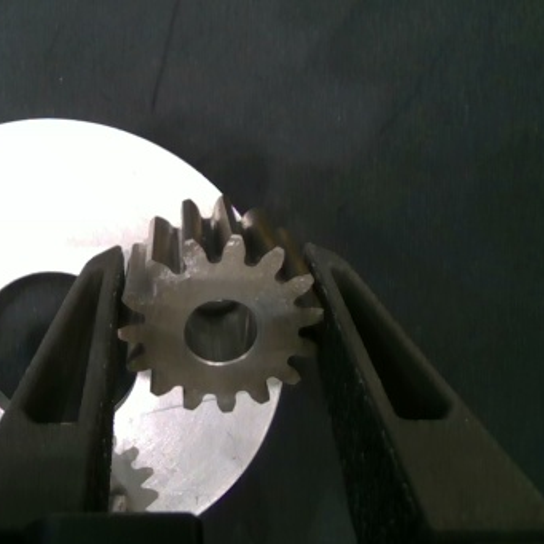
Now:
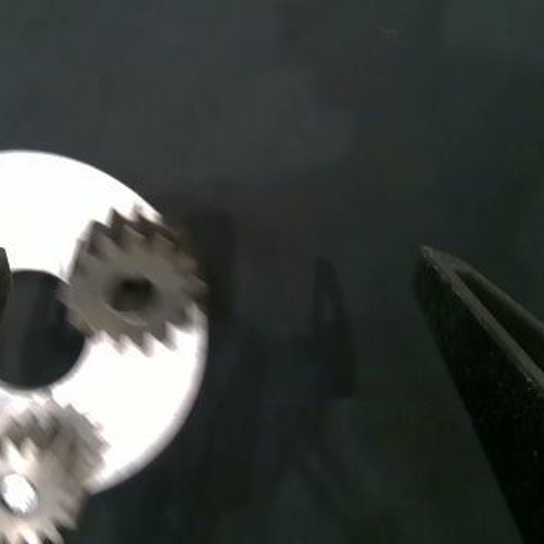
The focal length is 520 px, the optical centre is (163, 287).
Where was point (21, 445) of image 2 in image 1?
hidden
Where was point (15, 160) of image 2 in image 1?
[52, 129]
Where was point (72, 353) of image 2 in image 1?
[113, 380]
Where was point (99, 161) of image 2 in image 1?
[161, 135]
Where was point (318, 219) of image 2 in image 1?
[447, 221]
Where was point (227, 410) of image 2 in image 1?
[305, 458]
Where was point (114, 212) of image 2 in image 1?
[190, 208]
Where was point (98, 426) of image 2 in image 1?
[143, 474]
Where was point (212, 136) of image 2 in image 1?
[314, 103]
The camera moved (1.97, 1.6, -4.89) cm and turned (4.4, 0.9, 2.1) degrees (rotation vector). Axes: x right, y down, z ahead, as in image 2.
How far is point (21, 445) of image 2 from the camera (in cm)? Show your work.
Same point in image 1: hidden, so can't triangulate
Estimated depth ~ 18.6 cm
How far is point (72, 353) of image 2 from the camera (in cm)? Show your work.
Same point in image 1: (113, 380)
Lens distortion: small
Without the rotation = (113, 380) rotated by (-4.4, -0.9, -2.1) degrees = (108, 424)
Shift in y = 424 - 353 = 71 px
Pixels from centre = 424 - 287 = 137 px
Depth = (focal length * move down - pixels from centre * move ahead) / shift = (520 * 1.6 - 137 * (-4.89)) / 71 = (832 - (-669.93)) / 71 = 1501.93 / 71 = 21.2 cm
